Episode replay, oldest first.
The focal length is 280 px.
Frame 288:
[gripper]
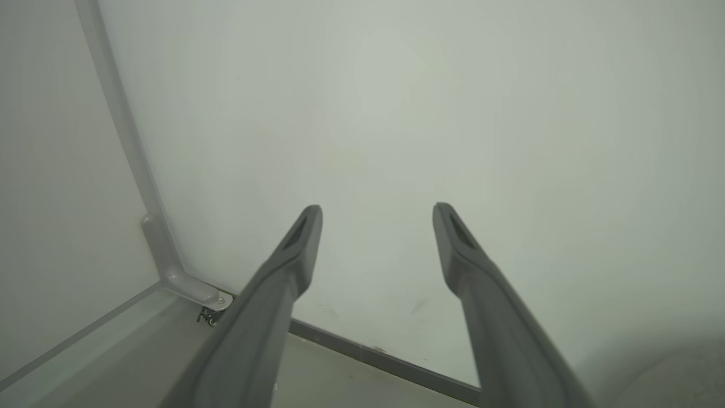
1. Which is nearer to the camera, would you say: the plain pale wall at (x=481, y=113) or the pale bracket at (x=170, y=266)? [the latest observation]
the plain pale wall
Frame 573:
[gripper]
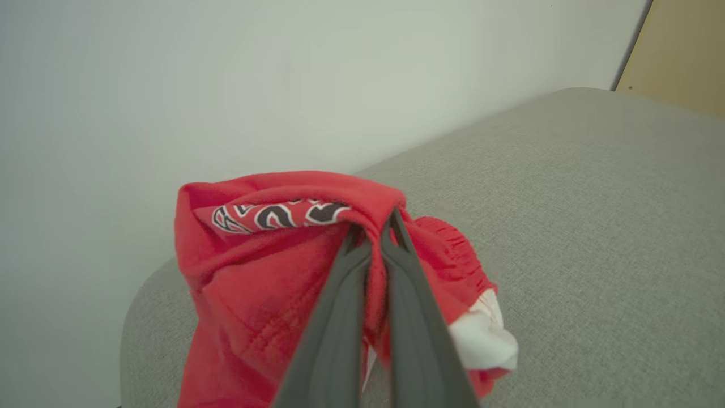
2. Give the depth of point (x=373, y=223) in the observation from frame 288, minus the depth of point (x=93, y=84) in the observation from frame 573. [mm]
172 millimetres
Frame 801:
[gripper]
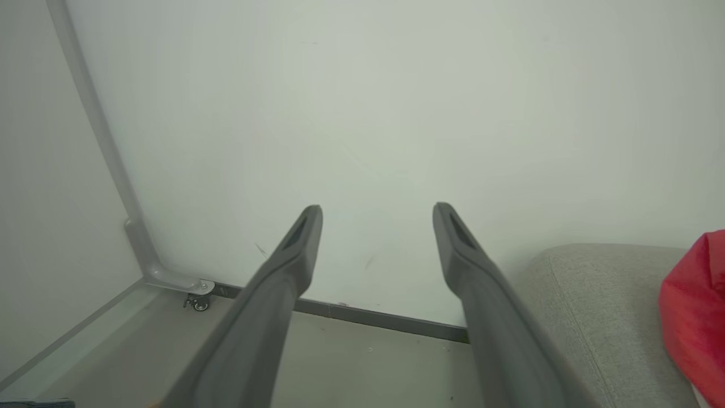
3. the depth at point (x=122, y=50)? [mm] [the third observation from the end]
around 474 millimetres
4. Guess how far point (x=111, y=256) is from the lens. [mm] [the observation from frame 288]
around 546 millimetres
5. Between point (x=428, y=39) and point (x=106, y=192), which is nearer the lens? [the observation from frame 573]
point (x=106, y=192)
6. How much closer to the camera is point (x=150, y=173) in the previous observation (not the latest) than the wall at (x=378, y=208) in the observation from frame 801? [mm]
218 millimetres
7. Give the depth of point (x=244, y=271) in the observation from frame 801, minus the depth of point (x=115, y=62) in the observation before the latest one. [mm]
472 millimetres
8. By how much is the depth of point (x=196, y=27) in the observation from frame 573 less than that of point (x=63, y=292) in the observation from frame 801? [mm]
293 millimetres
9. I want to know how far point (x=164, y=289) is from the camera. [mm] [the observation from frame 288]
around 664 millimetres
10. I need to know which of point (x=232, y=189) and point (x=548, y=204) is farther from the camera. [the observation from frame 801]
point (x=232, y=189)
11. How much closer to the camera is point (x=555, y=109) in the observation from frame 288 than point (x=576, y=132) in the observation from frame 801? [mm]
123 millimetres
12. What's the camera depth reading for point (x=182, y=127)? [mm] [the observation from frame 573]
around 293 millimetres
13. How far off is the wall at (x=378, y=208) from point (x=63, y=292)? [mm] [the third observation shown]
around 673 millimetres
